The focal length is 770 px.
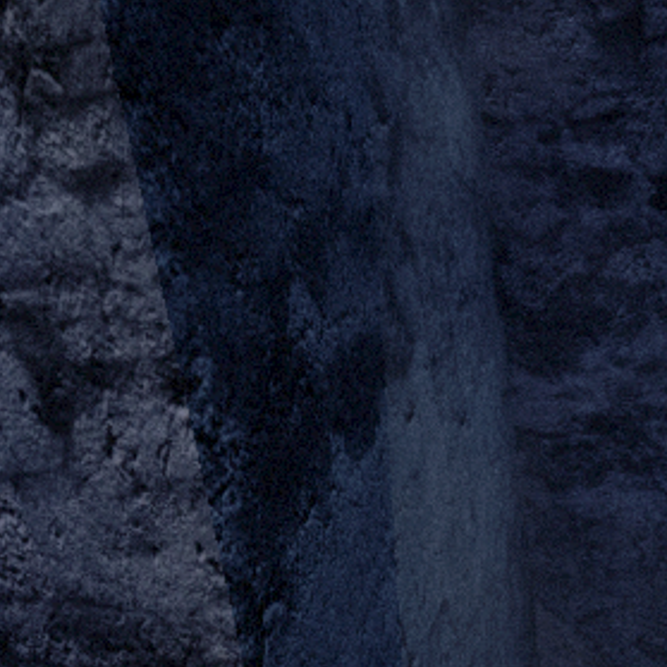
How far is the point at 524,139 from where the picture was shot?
3135mm

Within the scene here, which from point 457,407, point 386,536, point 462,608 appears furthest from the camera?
point 457,407

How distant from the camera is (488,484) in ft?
8.87

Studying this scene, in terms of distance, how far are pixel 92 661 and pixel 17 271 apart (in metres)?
0.58

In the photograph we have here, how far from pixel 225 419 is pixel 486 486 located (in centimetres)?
177

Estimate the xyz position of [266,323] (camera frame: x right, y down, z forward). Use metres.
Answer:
(-0.10, -0.01, 1.24)

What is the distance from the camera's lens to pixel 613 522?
3.23 m

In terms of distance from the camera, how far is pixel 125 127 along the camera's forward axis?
0.98m

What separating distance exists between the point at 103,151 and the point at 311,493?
25.2 inches

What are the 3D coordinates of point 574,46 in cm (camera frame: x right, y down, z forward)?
(94, -109, 301)

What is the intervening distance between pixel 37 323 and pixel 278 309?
1.21 feet

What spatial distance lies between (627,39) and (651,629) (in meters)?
2.50

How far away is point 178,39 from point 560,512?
280cm

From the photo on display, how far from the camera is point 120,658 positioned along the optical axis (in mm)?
1135

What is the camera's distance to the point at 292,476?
4.15 ft

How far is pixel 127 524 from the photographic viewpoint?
1.08 meters

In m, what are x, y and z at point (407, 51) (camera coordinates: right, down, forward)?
(0.22, -0.75, 2.19)

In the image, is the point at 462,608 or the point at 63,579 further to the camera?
the point at 462,608

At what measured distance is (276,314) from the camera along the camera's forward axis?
1.28 m

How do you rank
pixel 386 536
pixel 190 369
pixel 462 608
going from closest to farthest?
pixel 190 369
pixel 386 536
pixel 462 608

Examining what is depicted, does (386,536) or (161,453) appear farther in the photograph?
(386,536)

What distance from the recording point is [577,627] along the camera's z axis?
11.1ft

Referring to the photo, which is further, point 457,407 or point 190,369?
point 457,407
